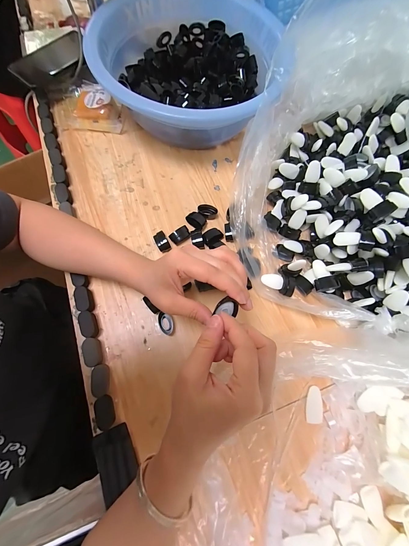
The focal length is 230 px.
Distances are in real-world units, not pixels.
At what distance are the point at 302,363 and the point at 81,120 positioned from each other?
21.51 inches

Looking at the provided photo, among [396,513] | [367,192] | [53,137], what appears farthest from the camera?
[53,137]

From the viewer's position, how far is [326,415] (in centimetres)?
31.4

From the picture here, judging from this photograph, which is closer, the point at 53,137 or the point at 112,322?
the point at 112,322

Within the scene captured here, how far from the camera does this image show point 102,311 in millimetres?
341

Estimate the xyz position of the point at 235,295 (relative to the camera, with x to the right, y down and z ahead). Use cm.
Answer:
(2.8, 2.0, 21.1)

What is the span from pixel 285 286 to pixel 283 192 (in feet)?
0.541

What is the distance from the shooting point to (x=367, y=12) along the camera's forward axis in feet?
1.295

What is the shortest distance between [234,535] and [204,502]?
0.163ft

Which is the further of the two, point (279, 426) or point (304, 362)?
point (279, 426)

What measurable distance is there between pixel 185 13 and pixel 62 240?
0.528 meters

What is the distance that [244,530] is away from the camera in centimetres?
27.4

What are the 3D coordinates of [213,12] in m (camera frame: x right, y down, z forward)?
(0.017, -0.521, 0.445)

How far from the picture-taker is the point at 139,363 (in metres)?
0.321

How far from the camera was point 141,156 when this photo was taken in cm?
43.1

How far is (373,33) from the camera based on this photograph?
35.0 centimetres

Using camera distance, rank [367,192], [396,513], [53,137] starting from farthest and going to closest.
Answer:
[53,137]
[367,192]
[396,513]

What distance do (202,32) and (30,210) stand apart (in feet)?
1.682

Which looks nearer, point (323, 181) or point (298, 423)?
point (298, 423)

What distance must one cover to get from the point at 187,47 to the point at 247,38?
0.422ft

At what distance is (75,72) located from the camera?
1.438ft

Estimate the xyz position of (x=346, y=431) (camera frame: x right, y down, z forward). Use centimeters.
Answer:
(18.6, 20.7, 30.7)

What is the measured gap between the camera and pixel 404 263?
0.312m
